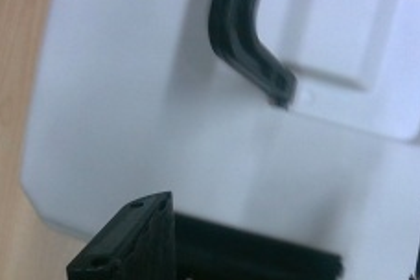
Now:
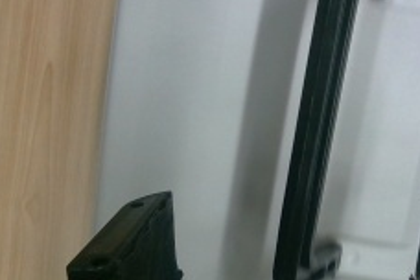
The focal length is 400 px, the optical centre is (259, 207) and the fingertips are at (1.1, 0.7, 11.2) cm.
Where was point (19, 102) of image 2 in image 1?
[2, 1]
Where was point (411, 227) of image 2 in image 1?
[368, 68]
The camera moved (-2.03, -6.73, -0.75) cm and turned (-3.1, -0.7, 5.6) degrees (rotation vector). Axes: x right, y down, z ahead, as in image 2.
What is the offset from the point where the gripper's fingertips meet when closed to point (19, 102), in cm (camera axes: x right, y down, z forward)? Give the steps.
Same point in image 1: (2, 1)
Lens distortion: small
With the camera's turn undone = (2, 1) rotated by (3.1, 0.7, -5.6) degrees = (-19, 1)
Disparity in y = 1 - 102 = -101 px
Pixels from centre = 1 - 207 = -206 px
Depth = (focal length * move down - pixels from centre * move ahead) / disparity = (400 * (-6.73) - (-206) * (-0.75)) / (-101) = (-2692 - 154.5) / (-101) = -2846.5 / (-101) = 28.2 cm
Right of the camera ≈ -17.2 cm
Down from the camera ≈ -7.5 cm
Offset = (right, down, depth) - fingertips = (-17.2, -7.5, 28.2) - (1.1, 0.7, 11.2) = (-18.3, -8.2, 17.0) cm
Would the fingertips close on that exact spot? no
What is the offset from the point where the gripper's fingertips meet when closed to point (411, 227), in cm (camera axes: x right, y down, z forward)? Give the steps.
Same point in image 1: (368, 68)
Lens distortion: small
With the camera's turn undone = (368, 68) rotated by (3.1, 0.7, -5.6) degrees = (360, 32)
Disparity in y = 32 - 227 = -195 px
Pixels from centre = 32 - 207 = -175 px
Depth = (focal length * move down - pixels from centre * move ahead) / disparity = (400 * (-6.73) - (-175) * (-0.75)) / (-195) = (-2692 - 131.25) / (-195) = -2823.25 / (-195) = 14.5 cm
Right of the camera = (x - centre x) * depth / focal length = (411 - 259) * 14.5 / 400 = 5.5 cm
Down from the camera = (y - centre y) * depth / focal length = (227 - 207) * 14.5 / 400 = 0.7 cm
Offset = (right, down, depth) - fingertips = (5.5, 0.7, 14.5) - (1.1, 0.7, 11.2) = (4.4, 0.0, 3.3) cm
Would the fingertips close on that exact spot? no
